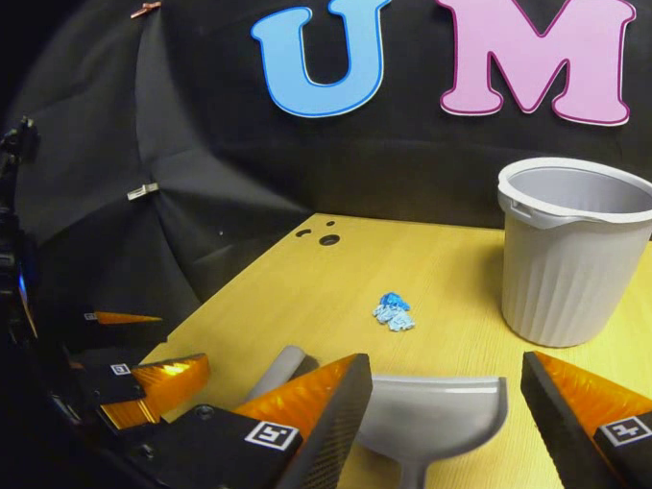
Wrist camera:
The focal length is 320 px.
the grey dustpan near column 427, row 420 camera range (cm) = 32
camera-to-point column 637, row 231 distance (cm) = 20
the grey ribbed garbage bin near column 571, row 253 distance from viewpoint (cm) = 25
distance the grey dustpan near column 427, row 420 to the grey ribbed garbage bin near column 571, row 253 (cm) = 29
range to point column 455, row 78 (cm) = 47
point column 500, row 453 depth value (cm) = 24
